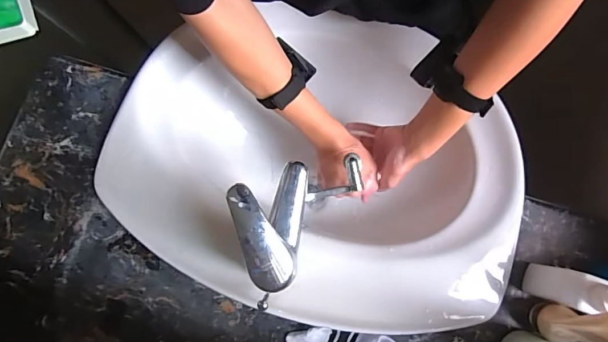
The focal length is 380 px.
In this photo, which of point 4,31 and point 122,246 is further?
point 122,246

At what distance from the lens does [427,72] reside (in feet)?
1.578

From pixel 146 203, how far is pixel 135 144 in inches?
3.35

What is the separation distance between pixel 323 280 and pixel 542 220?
309 mm

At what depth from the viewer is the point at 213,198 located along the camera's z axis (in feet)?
1.761

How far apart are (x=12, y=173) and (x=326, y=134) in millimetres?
452

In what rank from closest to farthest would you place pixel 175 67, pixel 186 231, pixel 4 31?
pixel 4 31
pixel 186 231
pixel 175 67

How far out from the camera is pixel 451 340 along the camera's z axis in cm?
49.5

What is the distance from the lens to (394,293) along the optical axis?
501 mm

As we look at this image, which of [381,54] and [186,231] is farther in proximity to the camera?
[381,54]

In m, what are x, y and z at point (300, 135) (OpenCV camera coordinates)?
(-0.006, -0.065, 0.692)

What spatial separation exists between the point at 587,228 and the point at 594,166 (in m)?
0.116

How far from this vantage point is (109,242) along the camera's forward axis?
533 mm

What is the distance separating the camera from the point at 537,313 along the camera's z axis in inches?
18.80

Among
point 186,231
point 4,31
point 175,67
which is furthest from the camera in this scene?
point 175,67

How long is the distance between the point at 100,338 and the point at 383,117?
50.9 centimetres

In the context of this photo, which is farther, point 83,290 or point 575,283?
point 83,290

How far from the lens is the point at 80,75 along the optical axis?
579 mm

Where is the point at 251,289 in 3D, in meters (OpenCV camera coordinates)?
(-0.065, 0.147, 0.477)

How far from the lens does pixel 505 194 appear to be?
19.55 inches

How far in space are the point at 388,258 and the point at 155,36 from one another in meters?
0.864

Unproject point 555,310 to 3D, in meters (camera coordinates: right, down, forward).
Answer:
(0.307, 0.170, 0.459)

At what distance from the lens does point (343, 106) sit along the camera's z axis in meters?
0.633
